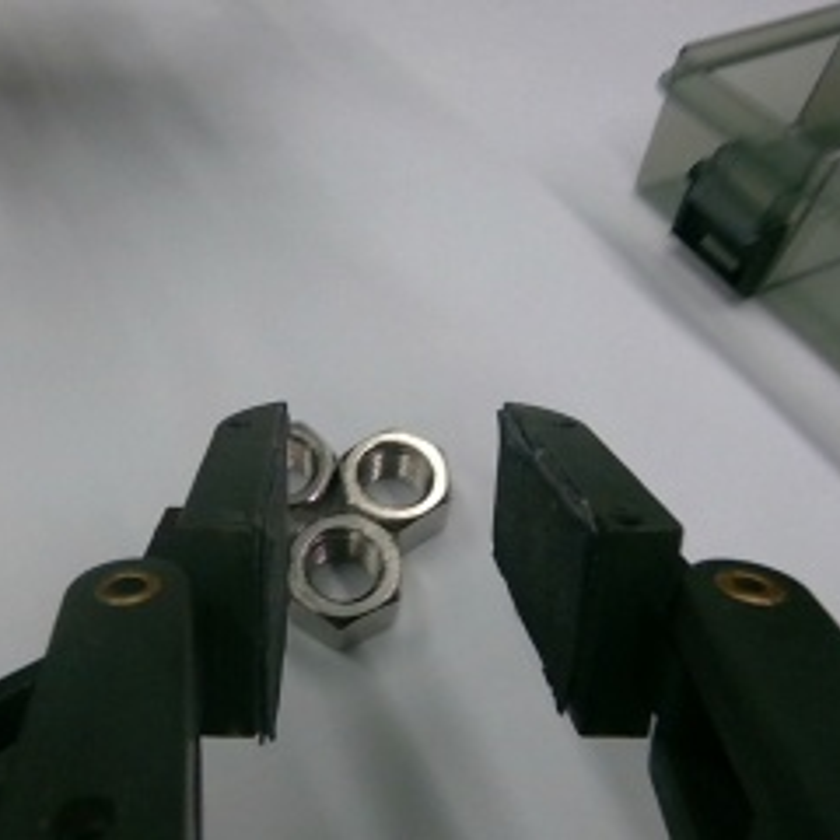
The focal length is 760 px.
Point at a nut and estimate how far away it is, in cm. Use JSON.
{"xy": [344, 544], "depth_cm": 14.5}
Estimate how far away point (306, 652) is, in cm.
14.1
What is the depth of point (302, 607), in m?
0.134
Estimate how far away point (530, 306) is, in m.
0.194
